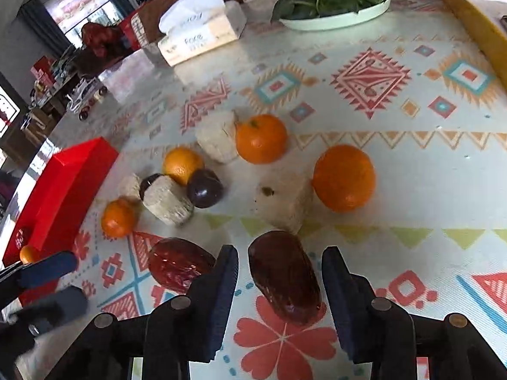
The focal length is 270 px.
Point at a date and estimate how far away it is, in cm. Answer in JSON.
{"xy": [284, 277], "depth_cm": 10.8}
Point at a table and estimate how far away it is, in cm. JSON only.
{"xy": [455, 188], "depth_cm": 13.0}
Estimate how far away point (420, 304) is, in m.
0.105
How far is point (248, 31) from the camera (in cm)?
39.4
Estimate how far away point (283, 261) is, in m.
0.111
